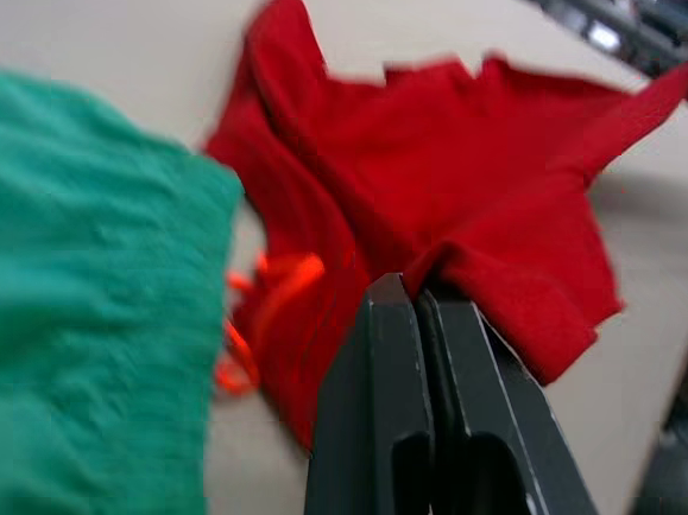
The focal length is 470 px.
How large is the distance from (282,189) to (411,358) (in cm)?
18.0

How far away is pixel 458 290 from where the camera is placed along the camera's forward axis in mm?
76

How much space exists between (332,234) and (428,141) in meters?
0.141

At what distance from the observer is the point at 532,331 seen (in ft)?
0.246

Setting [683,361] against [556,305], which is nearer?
[556,305]

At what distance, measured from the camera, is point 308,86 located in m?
0.313

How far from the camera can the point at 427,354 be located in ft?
0.220

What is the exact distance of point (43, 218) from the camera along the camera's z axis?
183 millimetres

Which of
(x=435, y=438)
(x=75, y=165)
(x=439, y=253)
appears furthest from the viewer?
(x=75, y=165)

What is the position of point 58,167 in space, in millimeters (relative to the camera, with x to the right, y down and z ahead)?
(-127, -40, 209)

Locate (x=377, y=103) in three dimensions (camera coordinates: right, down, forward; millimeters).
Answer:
(23, -106, 320)

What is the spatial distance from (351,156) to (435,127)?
0.088m

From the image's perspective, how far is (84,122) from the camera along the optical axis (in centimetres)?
23.1

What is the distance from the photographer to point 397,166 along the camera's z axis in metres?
0.291

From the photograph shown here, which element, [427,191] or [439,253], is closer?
[439,253]

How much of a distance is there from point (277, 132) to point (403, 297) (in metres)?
0.216

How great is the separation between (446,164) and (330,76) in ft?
0.375

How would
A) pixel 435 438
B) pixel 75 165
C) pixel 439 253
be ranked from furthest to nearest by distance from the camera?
pixel 75 165
pixel 439 253
pixel 435 438

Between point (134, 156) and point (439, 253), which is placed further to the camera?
point (134, 156)

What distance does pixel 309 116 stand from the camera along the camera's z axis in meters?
0.293

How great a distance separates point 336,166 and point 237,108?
0.086 m

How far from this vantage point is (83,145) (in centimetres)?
22.5

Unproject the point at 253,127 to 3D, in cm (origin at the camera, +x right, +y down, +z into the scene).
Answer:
(-5.0, -7.2, 25.8)
